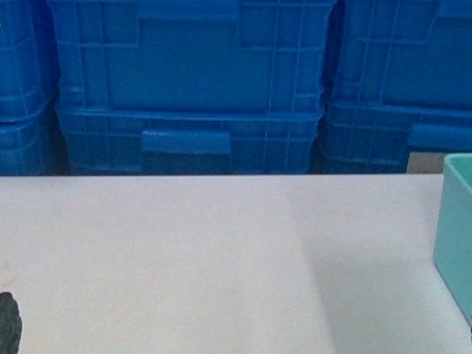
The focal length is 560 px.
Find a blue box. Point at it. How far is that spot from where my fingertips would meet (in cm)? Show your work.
Where the fingertips would meet: at (255, 300), depth: about 10.0 cm
Blue box: at (228, 40), depth: about 59.5 cm
Forward = object depth - fingertip depth = 59.5 - 10.0 = 49.5 cm
Right of the fingertips: about 1.5 cm
Down from the fingertips: about -16.3 cm
Total distance = sqrt(forward^2 + right^2 + down^2) = sqrt(49.5^2 + 1.5^2 + (-16.3)^2) = 52.1 cm
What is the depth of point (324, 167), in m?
0.725
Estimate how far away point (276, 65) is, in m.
0.610
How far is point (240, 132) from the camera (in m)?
0.647
